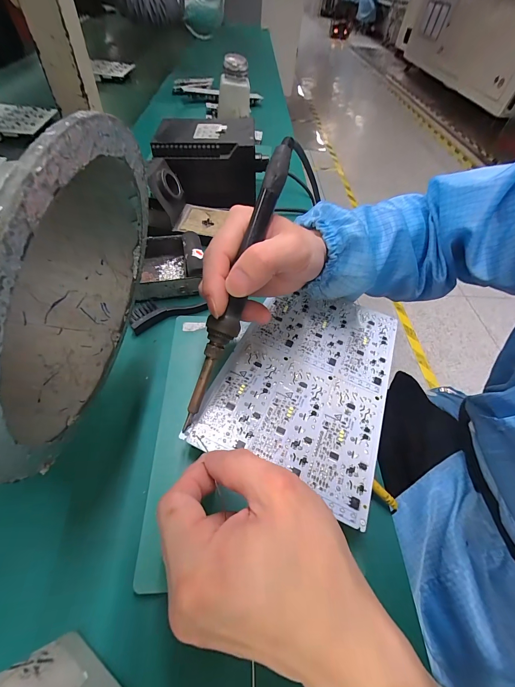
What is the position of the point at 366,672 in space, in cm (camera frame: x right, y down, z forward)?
(4.1, 12.5, 10.9)

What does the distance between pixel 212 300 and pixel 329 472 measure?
0.471 feet

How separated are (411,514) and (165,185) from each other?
1.600 feet

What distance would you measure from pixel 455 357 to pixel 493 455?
1.141m

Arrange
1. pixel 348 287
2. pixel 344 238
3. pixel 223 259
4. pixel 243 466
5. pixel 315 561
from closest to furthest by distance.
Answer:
pixel 315 561
pixel 243 466
pixel 223 259
pixel 344 238
pixel 348 287

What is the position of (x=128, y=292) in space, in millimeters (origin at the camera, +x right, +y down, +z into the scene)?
(-104, -41, 231)

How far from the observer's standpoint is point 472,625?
280 millimetres

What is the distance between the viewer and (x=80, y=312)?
0.215 meters

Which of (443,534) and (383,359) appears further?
(443,534)

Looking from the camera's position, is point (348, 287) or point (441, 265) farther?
point (441, 265)

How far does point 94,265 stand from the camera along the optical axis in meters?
0.211

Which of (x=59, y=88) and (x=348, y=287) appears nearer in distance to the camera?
(x=348, y=287)

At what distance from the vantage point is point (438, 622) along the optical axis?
0.303 meters

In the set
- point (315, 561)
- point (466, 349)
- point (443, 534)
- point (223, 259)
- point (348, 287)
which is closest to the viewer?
point (315, 561)

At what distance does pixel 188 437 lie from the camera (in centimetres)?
20.2

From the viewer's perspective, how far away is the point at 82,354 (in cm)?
21.3

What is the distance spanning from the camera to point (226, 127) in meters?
0.403

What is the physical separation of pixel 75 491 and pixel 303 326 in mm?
234

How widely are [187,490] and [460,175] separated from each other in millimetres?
349

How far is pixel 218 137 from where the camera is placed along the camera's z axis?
386 mm

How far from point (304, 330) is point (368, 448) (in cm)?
11.8

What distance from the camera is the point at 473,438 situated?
0.347 m

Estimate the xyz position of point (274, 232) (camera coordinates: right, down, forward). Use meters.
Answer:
(0.012, -0.076, 0.196)
